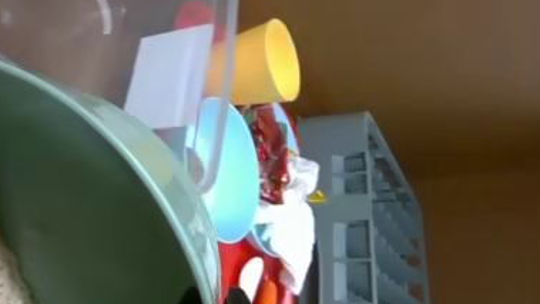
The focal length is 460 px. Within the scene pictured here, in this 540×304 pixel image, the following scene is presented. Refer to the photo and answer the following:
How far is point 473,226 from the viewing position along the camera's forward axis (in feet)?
3.54

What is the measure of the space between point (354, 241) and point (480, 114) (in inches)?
18.29

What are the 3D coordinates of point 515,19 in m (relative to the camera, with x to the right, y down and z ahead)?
(0.345, -0.189, 0.692)

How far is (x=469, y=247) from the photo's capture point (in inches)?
41.77

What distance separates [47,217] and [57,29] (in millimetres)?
214

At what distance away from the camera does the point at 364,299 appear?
22.71 inches

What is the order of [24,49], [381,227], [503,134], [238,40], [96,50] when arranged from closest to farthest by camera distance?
[24,49], [96,50], [238,40], [381,227], [503,134]

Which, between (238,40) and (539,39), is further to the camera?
(539,39)

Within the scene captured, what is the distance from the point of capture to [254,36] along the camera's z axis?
0.41 m

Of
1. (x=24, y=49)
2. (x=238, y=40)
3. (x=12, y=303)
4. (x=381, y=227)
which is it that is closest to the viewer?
(x=12, y=303)

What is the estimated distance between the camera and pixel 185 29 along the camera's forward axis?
12.61 inches

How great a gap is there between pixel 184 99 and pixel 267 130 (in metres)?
0.20

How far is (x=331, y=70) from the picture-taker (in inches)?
31.94

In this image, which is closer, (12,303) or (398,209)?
(12,303)

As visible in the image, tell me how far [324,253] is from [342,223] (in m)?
0.05

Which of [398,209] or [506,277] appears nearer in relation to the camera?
[398,209]

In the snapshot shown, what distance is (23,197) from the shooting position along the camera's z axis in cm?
12.2

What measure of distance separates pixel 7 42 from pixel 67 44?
4.7cm

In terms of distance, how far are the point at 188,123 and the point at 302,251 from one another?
0.900 feet

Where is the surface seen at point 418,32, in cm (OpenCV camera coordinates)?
(22.0, -18.0, 72.0)

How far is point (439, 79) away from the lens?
0.82 m

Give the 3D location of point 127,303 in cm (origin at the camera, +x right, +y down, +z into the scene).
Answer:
(-3.8, 4.0, 12.1)

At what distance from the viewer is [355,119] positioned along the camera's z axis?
668 millimetres
